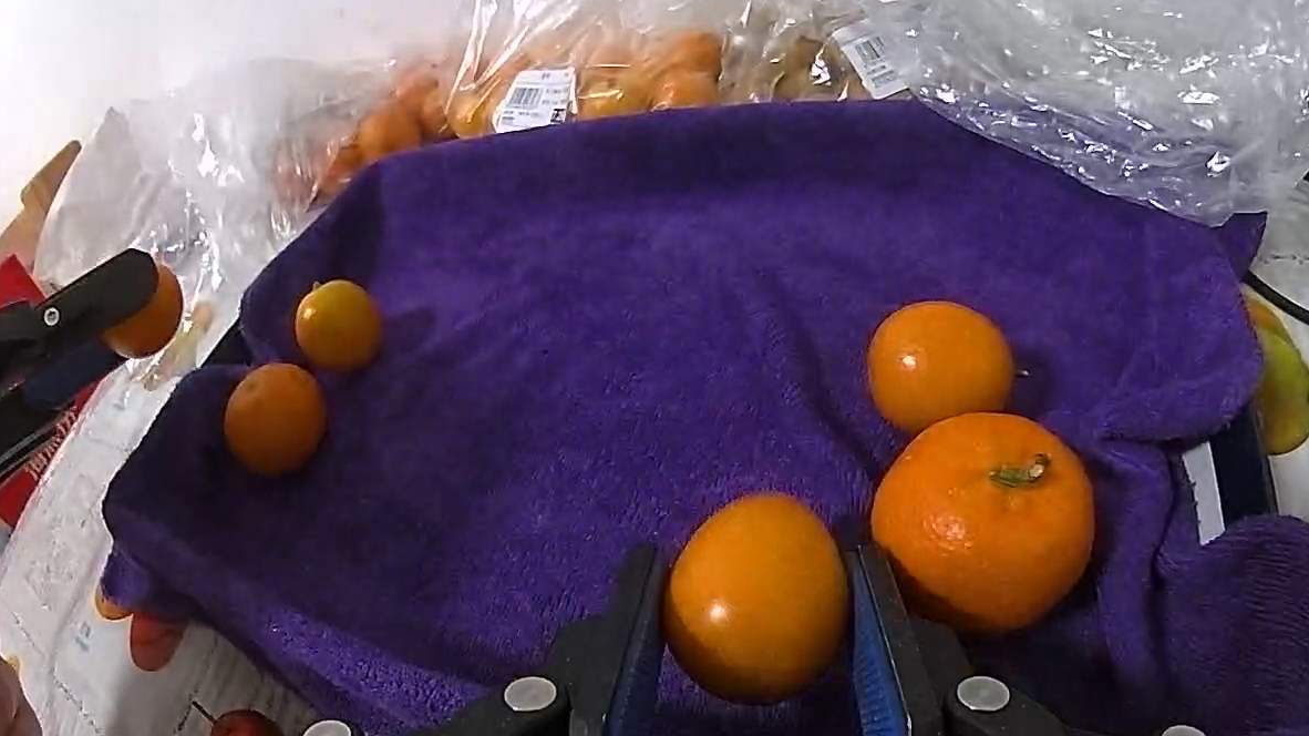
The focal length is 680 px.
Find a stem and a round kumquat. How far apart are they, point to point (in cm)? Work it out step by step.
Stem: at (1020, 473), depth ≈ 11.0 cm
Round kumquat: at (755, 596), depth ≈ 10.1 cm
Offset in the image plane ≈ 4.8 cm
Depth offset = 11.0 - 10.1 = 0.9 cm
Straight-line distance = √(offset in the image plane² + depth offset²) = √(4.8² + 0.9²) = 4.9 cm
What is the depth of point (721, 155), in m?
0.23
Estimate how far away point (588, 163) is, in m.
0.25
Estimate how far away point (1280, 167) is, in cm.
14.2
